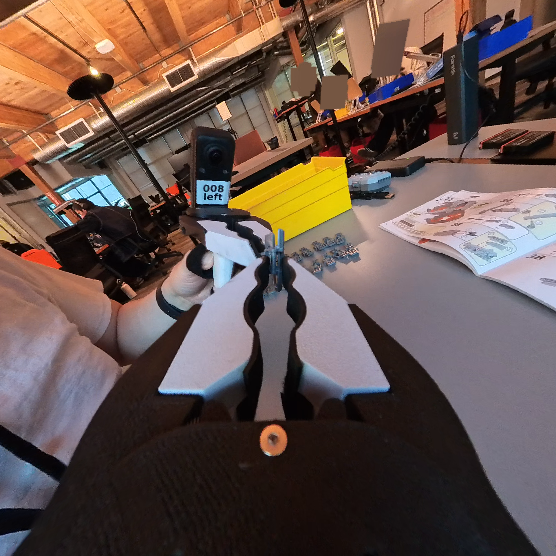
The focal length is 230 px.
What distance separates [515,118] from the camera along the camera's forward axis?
228.7 cm

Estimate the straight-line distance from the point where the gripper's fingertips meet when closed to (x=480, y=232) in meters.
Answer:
0.238

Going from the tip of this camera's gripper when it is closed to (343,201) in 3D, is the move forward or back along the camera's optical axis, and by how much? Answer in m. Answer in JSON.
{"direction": "forward", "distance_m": 0.336}

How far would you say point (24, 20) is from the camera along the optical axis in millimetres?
3018

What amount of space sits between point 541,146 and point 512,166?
0.237 feet

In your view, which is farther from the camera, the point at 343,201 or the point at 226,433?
the point at 343,201

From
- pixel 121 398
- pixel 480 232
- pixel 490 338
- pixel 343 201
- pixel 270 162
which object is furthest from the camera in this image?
pixel 270 162

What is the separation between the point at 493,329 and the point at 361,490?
212 millimetres

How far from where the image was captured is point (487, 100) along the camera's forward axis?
2272mm

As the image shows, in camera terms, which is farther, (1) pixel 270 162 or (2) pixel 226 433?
(1) pixel 270 162

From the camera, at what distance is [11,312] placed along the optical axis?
0.246 metres

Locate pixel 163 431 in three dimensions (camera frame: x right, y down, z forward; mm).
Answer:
(-27, 36, 55)

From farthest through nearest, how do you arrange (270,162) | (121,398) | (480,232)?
(270,162) → (480,232) → (121,398)

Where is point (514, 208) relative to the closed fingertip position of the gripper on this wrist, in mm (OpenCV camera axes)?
(256, -61, 99)

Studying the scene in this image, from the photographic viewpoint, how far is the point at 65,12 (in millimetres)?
3057

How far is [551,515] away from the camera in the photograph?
10.9 cm

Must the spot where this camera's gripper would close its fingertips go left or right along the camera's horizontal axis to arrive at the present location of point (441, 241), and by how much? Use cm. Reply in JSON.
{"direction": "right", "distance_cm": 18.7}

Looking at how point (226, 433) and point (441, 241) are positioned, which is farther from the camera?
point (441, 241)

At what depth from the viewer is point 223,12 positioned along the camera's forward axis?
494.8 centimetres

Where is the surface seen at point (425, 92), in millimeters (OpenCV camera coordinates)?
(1216, -1532, 1923)

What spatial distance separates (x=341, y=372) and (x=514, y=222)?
0.292 m

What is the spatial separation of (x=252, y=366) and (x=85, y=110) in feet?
23.984

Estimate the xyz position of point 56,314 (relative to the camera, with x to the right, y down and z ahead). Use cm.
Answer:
(-27.3, 4.5, 28.7)

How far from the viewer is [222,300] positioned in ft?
0.319

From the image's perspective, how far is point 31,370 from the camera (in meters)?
0.230

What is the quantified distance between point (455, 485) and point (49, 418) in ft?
1.073

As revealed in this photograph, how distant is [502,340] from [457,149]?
52.6cm
